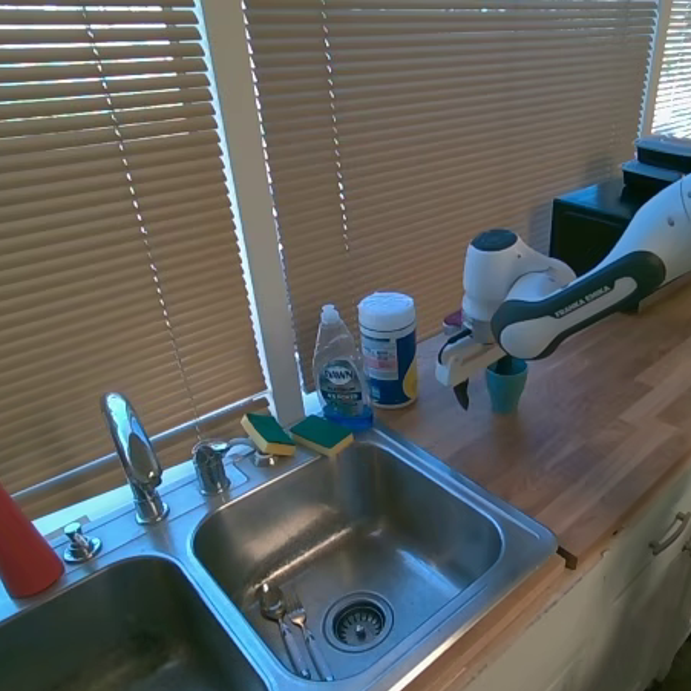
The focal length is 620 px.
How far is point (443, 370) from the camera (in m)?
1.025
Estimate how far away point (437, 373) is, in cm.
104.5
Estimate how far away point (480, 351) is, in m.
1.048
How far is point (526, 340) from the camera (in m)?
0.858
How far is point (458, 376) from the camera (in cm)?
104.3
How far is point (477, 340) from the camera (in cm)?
101.6
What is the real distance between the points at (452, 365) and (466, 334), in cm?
5.5
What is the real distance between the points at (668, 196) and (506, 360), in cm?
45.3
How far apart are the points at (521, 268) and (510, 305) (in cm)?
8.3
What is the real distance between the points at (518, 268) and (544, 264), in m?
0.039
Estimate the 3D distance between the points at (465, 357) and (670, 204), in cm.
40.8
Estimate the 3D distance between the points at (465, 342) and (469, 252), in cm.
16.0
